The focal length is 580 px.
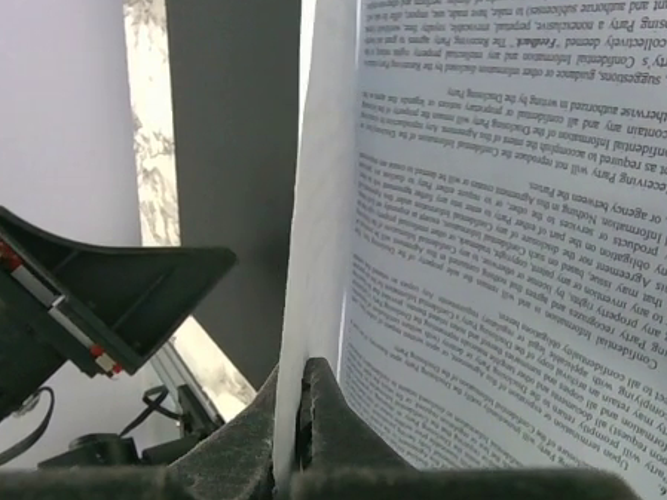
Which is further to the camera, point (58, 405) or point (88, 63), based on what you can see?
point (58, 405)

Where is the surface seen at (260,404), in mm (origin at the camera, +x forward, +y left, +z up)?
(107, 14, -29)

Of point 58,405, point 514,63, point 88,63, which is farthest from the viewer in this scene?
point 58,405

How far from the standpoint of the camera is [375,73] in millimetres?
247

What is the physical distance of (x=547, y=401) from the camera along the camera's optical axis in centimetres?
19.2

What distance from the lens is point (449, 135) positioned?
21.6 cm

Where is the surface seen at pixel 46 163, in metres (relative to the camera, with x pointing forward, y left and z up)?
(0.658, 0.323, 0.096)

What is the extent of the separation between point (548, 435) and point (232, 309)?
296 millimetres

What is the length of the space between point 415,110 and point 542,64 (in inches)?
2.36

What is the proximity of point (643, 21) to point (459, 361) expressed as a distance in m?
0.131

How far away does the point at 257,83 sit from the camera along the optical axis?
354 millimetres

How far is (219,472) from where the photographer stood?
0.074 m

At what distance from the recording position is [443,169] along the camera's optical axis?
0.221 metres

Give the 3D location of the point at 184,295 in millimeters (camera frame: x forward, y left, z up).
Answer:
(311, 80, -25)

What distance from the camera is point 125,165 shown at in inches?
27.58

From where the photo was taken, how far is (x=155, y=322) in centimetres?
30.3

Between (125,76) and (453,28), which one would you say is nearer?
(453,28)

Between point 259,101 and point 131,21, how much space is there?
0.309 m

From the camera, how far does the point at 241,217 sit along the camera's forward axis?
1.328 ft

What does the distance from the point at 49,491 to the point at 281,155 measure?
0.316 meters

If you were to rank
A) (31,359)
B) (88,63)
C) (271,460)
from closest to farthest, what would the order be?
(271,460) < (31,359) < (88,63)

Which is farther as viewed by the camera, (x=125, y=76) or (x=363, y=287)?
(x=125, y=76)
